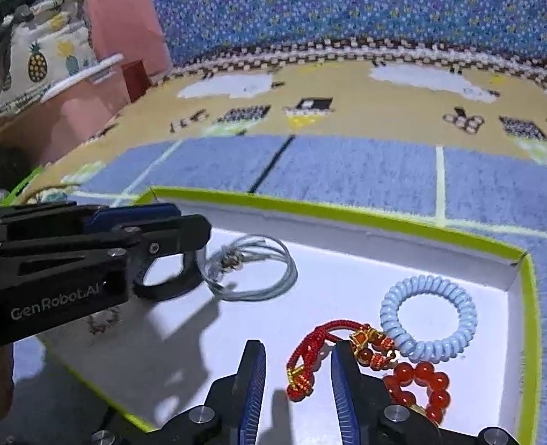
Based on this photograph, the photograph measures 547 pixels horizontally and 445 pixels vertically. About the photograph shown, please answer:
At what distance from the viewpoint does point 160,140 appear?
24.44 inches

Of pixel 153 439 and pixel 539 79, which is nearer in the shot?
pixel 153 439

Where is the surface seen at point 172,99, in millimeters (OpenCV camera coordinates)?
(-296, -367, 894)

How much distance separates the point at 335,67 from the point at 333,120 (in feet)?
1.386

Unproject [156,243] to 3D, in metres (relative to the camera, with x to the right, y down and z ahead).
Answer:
(-0.052, 0.008, 0.140)

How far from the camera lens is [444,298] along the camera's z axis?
0.537ft

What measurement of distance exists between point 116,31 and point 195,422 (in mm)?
1736

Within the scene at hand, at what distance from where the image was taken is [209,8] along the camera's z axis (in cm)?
117.1

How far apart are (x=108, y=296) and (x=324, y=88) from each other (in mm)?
732

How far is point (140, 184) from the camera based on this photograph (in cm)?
34.9

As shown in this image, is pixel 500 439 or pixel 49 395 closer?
pixel 500 439

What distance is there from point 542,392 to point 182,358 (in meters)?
0.195

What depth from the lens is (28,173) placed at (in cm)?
93.6

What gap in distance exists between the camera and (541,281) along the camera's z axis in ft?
0.512

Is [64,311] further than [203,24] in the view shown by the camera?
No

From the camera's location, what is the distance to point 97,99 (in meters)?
0.956

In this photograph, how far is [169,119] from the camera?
2.389ft

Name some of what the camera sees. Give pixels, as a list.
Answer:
- small brownish chain [105, 322]
- red cord bracelet [308, 350]
- pale blue coil bracelet [427, 316]
- red bead bracelet [427, 386]
